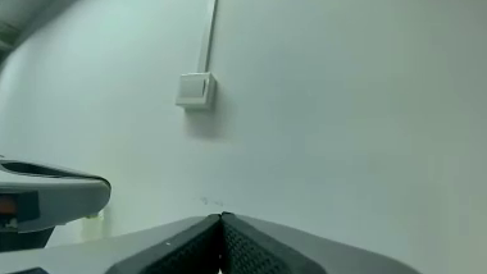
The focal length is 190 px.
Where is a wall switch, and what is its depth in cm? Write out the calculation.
Location: (192, 88)
Opposite edges: (196, 73), (196, 109)
Span in the image = 109 - 73 = 36 px
True span ≈ 9.0 cm
Depth = focal length × true span / span in the image = 190 × 9.0 / 36 = 47.5 cm
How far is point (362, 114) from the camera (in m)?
0.365
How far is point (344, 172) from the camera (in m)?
0.349
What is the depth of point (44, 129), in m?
0.800
